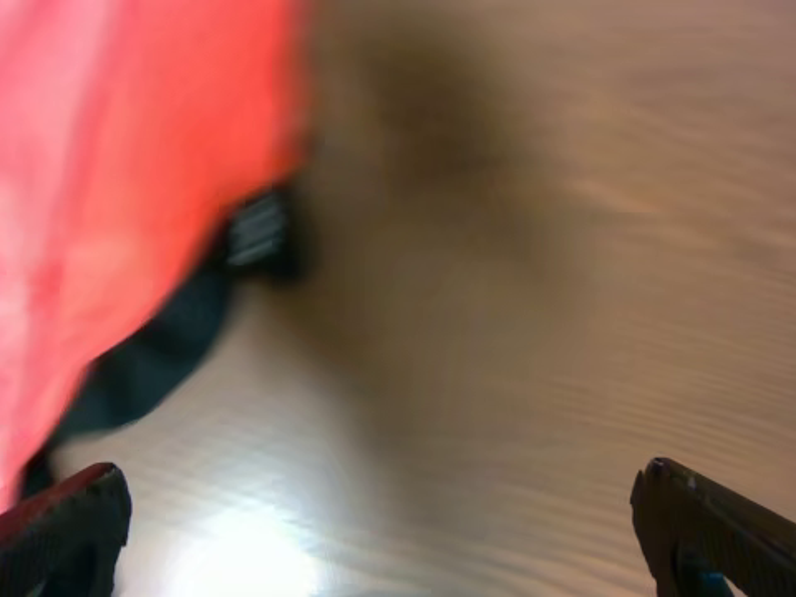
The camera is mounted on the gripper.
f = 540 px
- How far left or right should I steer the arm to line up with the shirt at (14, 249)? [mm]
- 142 mm left, approximately.
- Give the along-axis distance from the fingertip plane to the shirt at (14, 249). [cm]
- About 12.4 cm, forward only.
